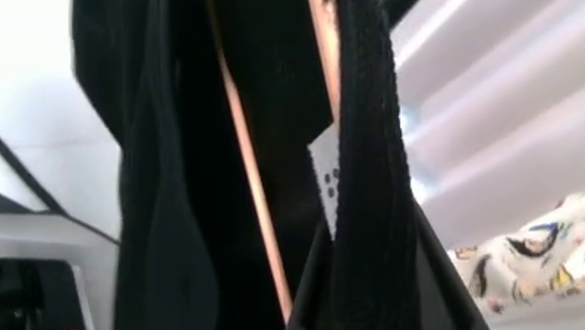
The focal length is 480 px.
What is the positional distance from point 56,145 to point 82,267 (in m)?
0.42

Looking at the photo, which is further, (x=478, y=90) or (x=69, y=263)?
(x=478, y=90)

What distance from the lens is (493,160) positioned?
1149 mm

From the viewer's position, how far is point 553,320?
103.8 centimetres

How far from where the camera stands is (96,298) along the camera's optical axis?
2.655 ft

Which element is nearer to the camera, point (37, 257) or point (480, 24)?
point (37, 257)

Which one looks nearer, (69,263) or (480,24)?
(69,263)

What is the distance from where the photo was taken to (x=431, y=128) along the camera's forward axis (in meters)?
1.35

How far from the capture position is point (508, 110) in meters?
1.10

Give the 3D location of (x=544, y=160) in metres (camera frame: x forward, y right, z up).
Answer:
(1.019, 0.565, 0.011)

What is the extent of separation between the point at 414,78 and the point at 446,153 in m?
0.23

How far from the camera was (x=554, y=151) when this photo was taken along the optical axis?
99.5cm

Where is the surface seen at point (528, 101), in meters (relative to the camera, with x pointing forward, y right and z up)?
(1.051, 0.539, 0.144)

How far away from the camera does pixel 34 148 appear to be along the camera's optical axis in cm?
111.6

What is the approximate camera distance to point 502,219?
1.14 meters

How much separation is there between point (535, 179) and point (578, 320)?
1.078 feet

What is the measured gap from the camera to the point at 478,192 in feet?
3.92

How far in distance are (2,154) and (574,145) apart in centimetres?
123.8

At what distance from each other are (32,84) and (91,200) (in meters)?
0.31

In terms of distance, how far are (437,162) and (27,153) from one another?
1.04 m

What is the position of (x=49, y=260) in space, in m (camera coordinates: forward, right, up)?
(0.809, -0.406, -0.161)
